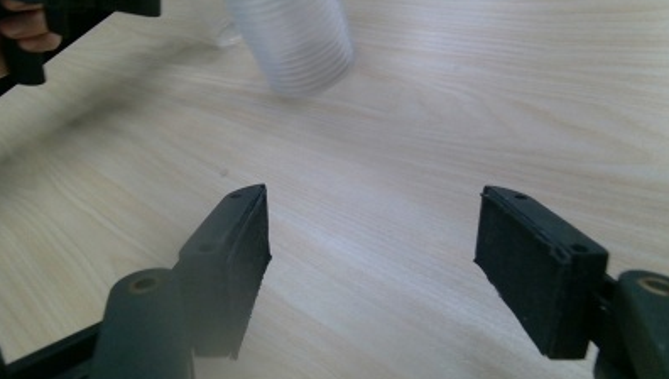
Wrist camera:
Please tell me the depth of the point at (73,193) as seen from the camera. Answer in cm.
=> 27.6 centimetres
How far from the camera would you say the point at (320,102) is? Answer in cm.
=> 24.8 centimetres
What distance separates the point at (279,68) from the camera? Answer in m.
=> 0.243 metres
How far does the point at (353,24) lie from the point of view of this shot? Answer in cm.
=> 29.4 centimetres
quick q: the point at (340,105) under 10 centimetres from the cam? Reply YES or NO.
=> NO
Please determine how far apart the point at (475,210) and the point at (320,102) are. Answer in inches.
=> 5.1 inches
